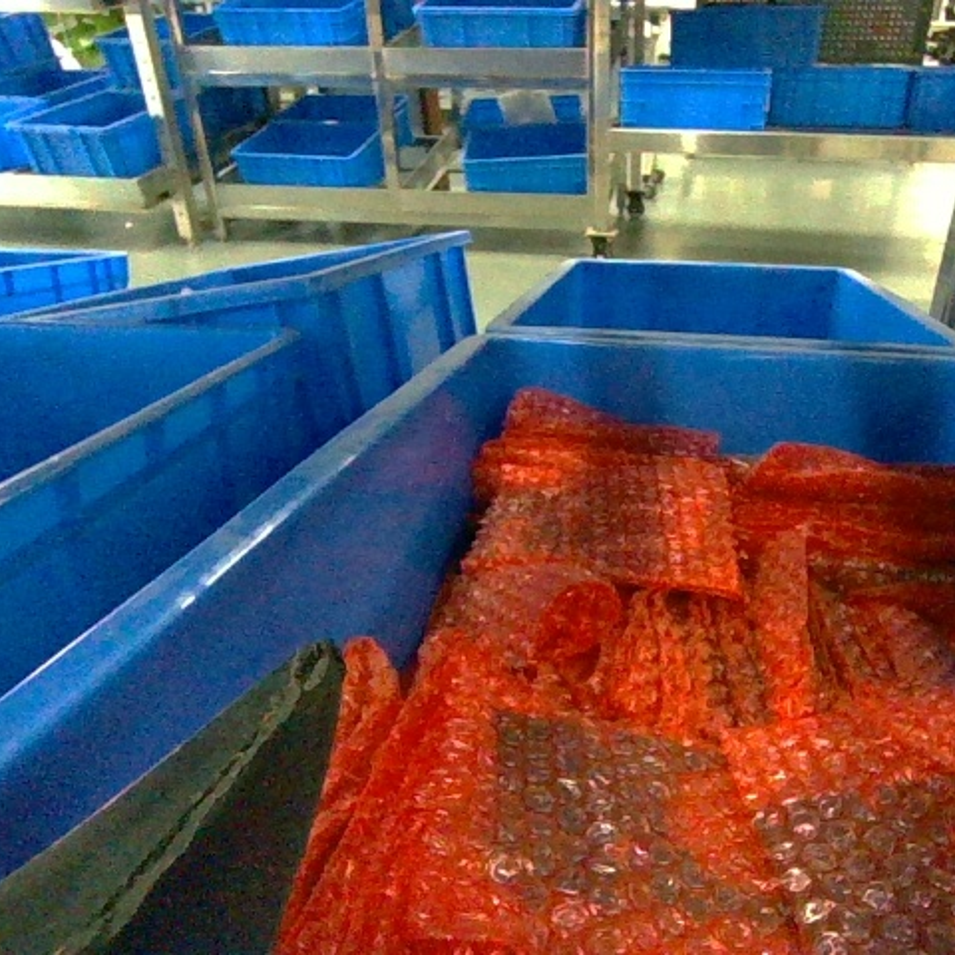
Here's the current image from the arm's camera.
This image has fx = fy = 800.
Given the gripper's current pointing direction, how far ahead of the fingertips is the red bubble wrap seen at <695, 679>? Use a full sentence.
For the fingertips to be even with the red bubble wrap seen at <695, 679>, the arm must advance 18.1 centimetres.
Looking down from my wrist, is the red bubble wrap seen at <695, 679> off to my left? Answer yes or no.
No
